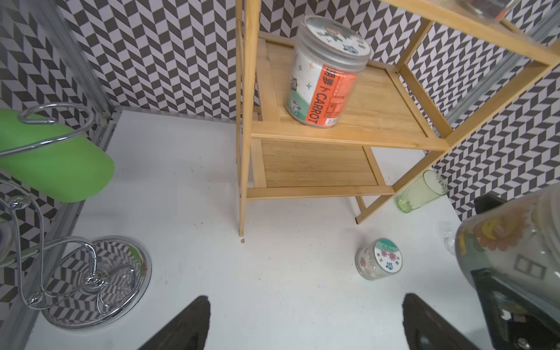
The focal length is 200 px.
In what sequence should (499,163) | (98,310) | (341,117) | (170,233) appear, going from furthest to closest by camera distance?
(499,163), (170,233), (98,310), (341,117)

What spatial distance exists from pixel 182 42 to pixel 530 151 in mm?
1014

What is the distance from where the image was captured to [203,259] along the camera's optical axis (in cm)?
42.1

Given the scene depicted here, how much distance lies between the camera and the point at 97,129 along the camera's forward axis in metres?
0.504

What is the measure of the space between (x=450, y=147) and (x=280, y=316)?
441mm

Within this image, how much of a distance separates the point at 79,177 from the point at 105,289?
21.0 cm

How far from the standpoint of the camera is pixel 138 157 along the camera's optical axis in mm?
490

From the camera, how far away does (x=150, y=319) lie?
35.4 centimetres

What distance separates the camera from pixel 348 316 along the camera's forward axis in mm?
449

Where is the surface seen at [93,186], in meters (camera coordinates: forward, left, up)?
(0.271, 0.283, 0.002)

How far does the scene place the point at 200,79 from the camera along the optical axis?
1.736ft

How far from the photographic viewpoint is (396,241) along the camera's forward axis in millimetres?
591

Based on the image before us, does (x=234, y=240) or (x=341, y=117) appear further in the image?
(x=234, y=240)

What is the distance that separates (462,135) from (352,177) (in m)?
0.191

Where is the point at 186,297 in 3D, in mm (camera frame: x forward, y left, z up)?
(383, 217, -201)

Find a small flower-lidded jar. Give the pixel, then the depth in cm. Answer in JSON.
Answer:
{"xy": [379, 259], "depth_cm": 44.6}

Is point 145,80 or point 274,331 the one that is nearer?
point 274,331

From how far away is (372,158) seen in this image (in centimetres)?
47.5
